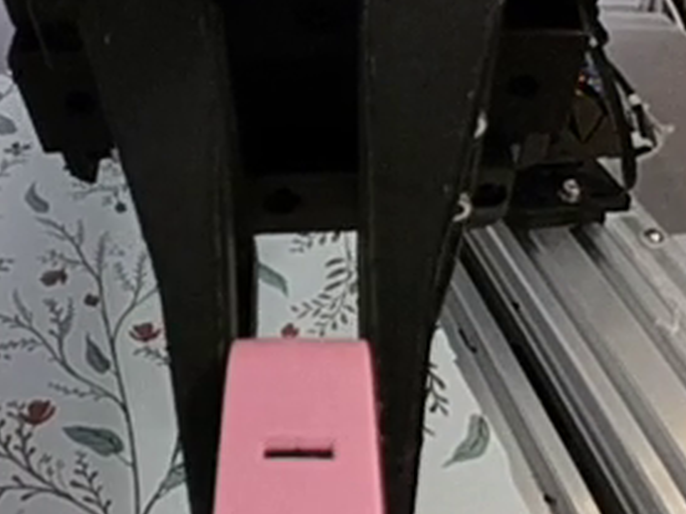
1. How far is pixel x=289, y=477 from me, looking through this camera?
8.2cm from the camera.
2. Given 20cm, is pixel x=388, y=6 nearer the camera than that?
Yes
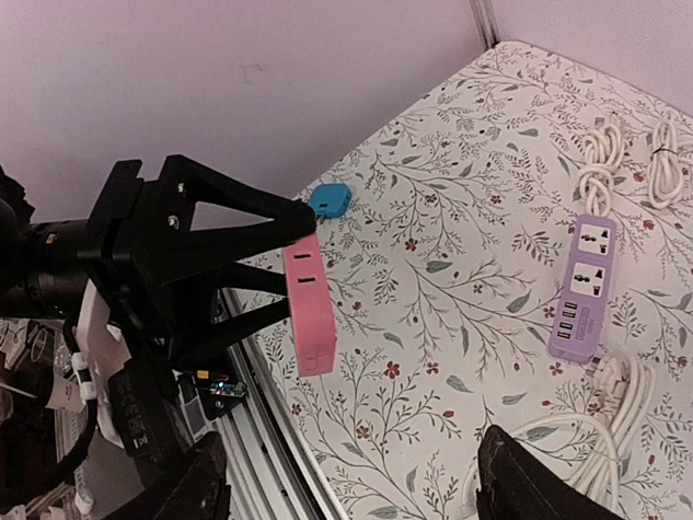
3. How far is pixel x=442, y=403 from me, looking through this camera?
36.0cm from the camera.
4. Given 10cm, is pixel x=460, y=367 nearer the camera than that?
No
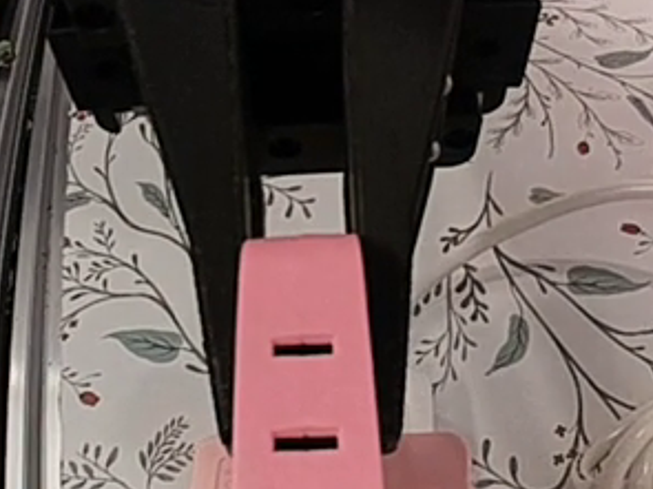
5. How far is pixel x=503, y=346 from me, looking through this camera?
26.7cm from the camera.
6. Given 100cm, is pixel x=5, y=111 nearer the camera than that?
Yes
